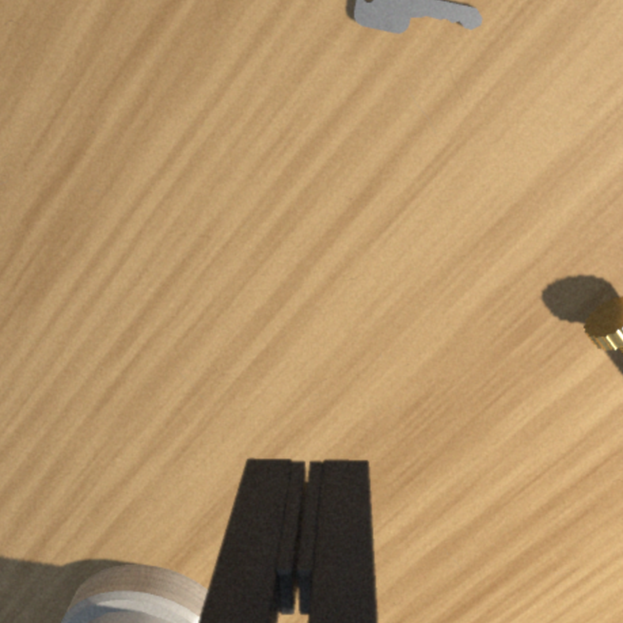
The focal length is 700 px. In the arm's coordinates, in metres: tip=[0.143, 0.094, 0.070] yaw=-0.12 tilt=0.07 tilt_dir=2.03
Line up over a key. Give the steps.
Key: pixel (403, 3)
Spot straight below the gripper: (359, 197)
Gap right in the image ≈ 0.016 m
Gap up in the image ≈ 0.074 m
Image right, in the arm's axes = (cos(yaw), sin(yaw)) = (cos(-0.12), sin(-0.12)) = (0.993, -0.120)
Image up, in the arm's axes = (-sin(yaw), cos(yaw)) = (0.120, 0.993)
Move = gap right * image right + gap up * image up = 0.016 * (0.993, -0.120) + 0.074 * (0.120, 0.993) = (0.025, 0.072) m
New position = tip + move = (0.143, 0.094) + (0.025, 0.072) = (0.168, 0.166) m
Distance to move = sqrt(0.025^2 + 0.072^2) = 0.076 m
Lined up to begin with (within 0.02 m)? 0.076 >= 0.02, so no
